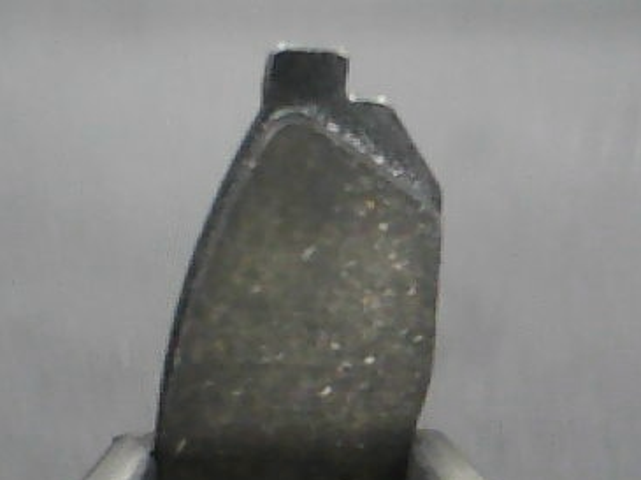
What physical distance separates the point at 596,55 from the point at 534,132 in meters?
0.11

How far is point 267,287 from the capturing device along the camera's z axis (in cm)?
11.1

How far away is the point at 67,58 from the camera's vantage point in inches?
25.72

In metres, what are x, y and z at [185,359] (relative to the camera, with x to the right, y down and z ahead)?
(-0.018, 0.016, 0.112)

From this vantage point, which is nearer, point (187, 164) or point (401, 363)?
point (401, 363)

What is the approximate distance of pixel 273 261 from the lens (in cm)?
11.1

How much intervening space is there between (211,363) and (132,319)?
35.0 cm

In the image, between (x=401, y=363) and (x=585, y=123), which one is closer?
(x=401, y=363)

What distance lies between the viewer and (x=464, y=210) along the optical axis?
51.5 cm

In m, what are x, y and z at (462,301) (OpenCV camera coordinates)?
(0.074, 0.032, 0.459)

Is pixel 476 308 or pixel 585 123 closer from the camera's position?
pixel 476 308

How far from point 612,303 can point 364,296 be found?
37.3cm

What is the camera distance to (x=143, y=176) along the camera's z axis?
1.782 ft

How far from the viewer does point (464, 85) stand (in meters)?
0.61

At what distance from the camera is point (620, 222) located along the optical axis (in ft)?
1.65

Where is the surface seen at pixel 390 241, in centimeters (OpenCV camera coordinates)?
(0.9, 0.0, 11.2)

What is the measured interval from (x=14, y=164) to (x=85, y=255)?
0.351 ft

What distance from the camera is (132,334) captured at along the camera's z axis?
443 millimetres

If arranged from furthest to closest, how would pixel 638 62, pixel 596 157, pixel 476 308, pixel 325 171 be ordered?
pixel 638 62
pixel 596 157
pixel 476 308
pixel 325 171

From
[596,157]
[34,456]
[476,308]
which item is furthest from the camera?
[596,157]

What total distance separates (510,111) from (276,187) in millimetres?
505

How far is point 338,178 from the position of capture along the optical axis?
0.11 metres

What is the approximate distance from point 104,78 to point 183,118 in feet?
0.27
